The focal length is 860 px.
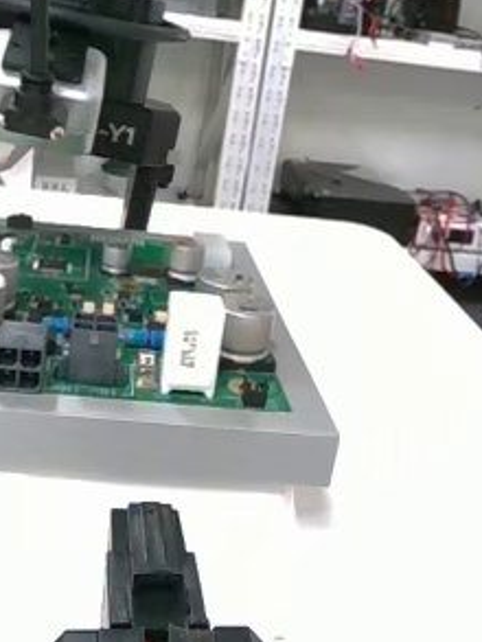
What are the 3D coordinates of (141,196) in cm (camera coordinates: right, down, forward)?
(-4.3, -5.4, 36.6)

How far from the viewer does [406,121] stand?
3037 millimetres

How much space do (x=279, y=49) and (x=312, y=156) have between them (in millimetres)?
552

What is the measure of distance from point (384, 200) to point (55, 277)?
2505 millimetres

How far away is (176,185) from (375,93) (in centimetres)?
75.8

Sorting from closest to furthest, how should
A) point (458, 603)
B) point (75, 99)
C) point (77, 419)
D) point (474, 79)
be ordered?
1. point (77, 419)
2. point (75, 99)
3. point (458, 603)
4. point (474, 79)

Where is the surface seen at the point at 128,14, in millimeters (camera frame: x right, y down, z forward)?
(-44, -121, 329)

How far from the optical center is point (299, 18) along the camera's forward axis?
2.48m

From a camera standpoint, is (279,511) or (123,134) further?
(123,134)

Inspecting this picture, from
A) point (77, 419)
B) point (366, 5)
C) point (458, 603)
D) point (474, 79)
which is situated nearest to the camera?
point (77, 419)

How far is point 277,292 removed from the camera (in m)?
0.76

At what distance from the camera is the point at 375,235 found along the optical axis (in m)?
1.01

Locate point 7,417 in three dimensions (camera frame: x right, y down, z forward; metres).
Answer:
(-0.055, 0.023, 0.202)

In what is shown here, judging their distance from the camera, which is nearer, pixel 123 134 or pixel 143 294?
pixel 143 294

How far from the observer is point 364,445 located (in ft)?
1.75

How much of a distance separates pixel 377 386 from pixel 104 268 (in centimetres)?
35.5

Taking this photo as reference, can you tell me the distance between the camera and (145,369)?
227 millimetres

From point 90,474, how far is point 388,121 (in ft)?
9.69

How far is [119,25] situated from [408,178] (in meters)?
2.92

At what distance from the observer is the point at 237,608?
0.750 ft

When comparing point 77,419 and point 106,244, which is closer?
point 77,419

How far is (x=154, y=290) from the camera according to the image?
0.29 metres

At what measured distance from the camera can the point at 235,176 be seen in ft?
8.72
